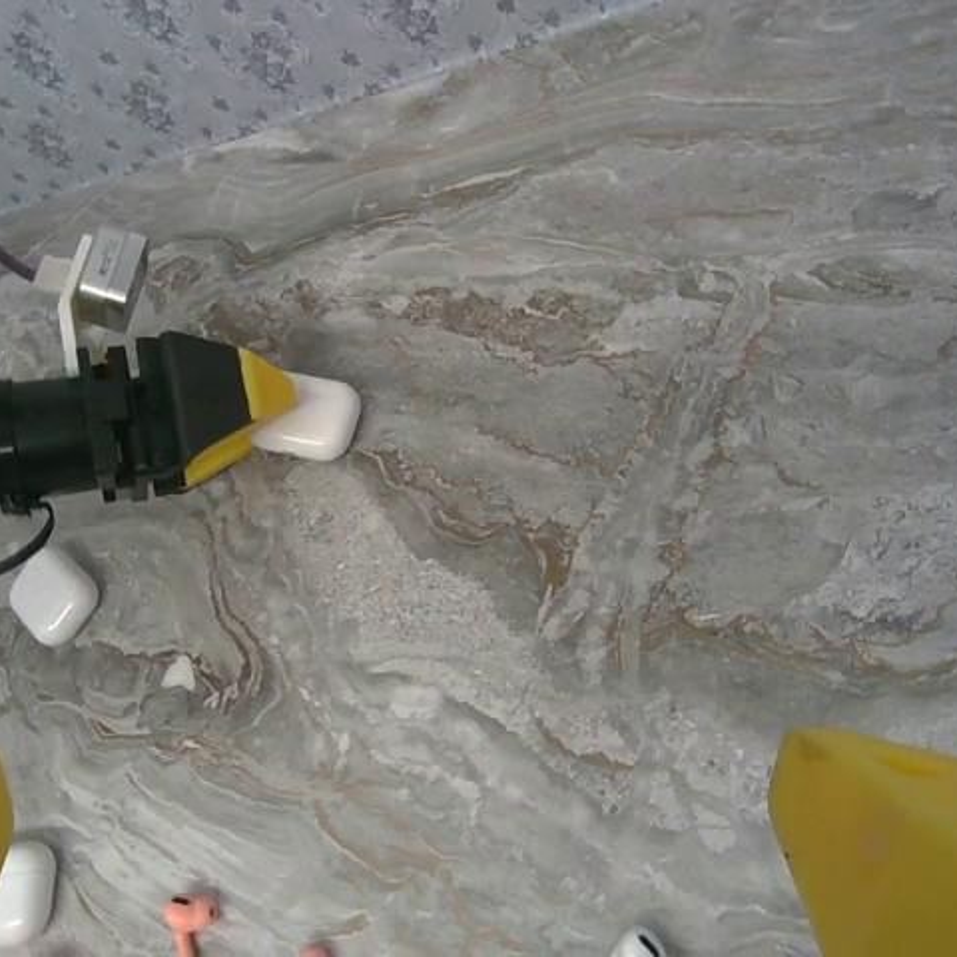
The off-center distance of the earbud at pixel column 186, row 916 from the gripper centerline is 8.4 centimetres to the left.
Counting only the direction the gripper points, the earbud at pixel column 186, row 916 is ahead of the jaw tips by 14.3 centimetres.
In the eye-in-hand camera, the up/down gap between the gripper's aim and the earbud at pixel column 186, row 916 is 23.7 centimetres down.
